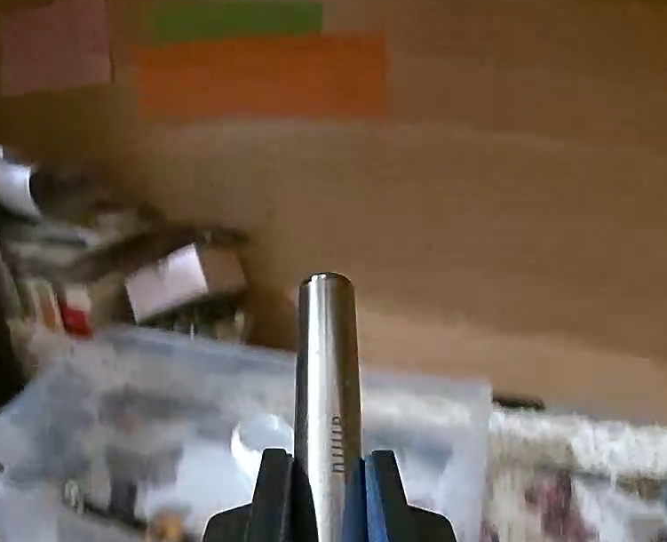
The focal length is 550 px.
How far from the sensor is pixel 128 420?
371 millimetres

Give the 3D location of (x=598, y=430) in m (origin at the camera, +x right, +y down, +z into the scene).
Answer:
(0.187, 0.107, 0.342)

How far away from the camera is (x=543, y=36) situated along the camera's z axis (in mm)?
328

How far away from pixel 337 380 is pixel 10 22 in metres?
0.526

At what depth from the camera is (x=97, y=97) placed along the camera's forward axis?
44.3 centimetres

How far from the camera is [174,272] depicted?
1.304ft

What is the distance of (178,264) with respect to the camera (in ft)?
1.300

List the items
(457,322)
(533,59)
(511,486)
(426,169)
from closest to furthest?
(511,486)
(533,59)
(426,169)
(457,322)

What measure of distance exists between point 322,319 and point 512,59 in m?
0.284

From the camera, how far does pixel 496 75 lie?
34.9 cm

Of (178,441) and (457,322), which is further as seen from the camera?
(457,322)

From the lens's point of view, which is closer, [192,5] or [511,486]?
[511,486]

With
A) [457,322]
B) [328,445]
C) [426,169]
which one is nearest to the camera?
[328,445]

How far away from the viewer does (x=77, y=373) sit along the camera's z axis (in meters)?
0.329

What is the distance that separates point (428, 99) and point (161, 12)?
0.226m

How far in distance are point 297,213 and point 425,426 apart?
19.0cm

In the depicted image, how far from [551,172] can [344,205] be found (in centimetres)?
15.7

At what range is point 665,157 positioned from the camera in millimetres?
329

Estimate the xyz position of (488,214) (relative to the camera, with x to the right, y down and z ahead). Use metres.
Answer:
(0.112, -0.042, 0.387)

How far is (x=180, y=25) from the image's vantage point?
0.399 meters

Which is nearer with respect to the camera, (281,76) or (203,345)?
(203,345)

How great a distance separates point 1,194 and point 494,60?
36.8 centimetres

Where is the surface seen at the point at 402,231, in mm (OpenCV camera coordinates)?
(52, -30, 411)
